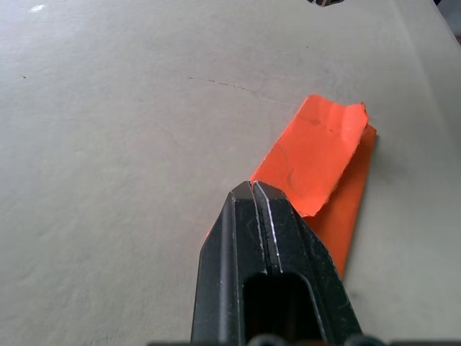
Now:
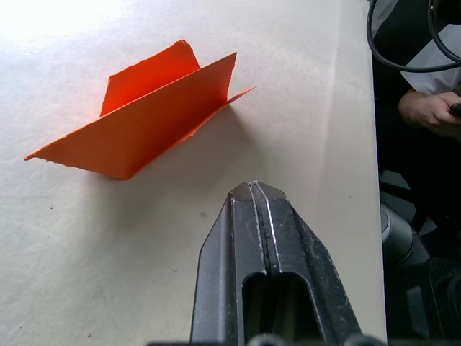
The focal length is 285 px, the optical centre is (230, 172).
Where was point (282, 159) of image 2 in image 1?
[416, 163]
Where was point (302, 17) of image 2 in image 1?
out of view
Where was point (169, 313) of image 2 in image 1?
out of view
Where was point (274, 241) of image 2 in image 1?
on the gripper
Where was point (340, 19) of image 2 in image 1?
out of view
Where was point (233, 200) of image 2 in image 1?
on the gripper
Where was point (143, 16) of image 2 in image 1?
out of view
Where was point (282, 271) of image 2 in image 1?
on the gripper
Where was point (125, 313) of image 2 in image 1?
out of view
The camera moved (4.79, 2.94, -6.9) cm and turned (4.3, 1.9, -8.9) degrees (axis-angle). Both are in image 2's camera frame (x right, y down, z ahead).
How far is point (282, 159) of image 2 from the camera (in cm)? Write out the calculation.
Same point in image 1: (416, 163)
Lens distortion: small
With the camera's turn undone = (416, 163) rotated by (-4.3, -1.9, 8.9) degrees = (401, 212)
Parallax in x = 401 - 282 = 119 px
Pixels from centre = 401 - 230 = 171 px
Depth = (focal length × move right - pixels from centre × move ahead) / parallax = (285 × 4.79 - 171 × (-6.9)) / 119 = (1365.15 - (-1179.9)) / 119 = 2545.05 / 119 = 21.4 cm
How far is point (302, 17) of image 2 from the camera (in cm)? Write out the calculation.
Same point in image 1: out of view, so can't triangulate
Depth ≈ 40.9 cm
